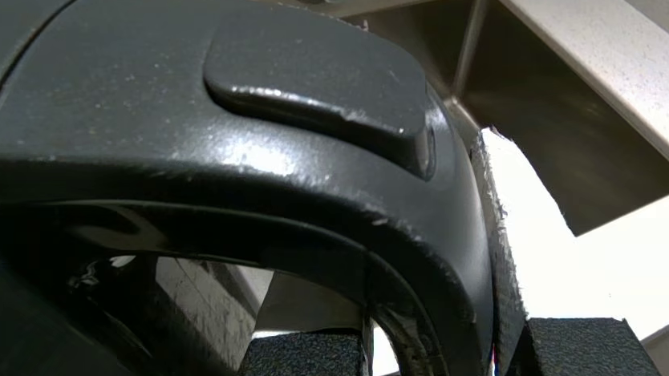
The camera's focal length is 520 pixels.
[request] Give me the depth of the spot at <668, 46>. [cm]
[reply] The spot at <668, 46> appears at a camera distance of 64.0 cm.
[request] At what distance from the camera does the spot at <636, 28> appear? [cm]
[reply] The spot at <636, 28> appears at a camera distance of 66.3 cm.
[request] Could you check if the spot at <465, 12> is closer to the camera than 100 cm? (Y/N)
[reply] Y
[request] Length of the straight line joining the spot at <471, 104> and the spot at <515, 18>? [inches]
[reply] In the real scene, the spot at <471, 104> and the spot at <515, 18> are separated by 7.1 in, point to point.
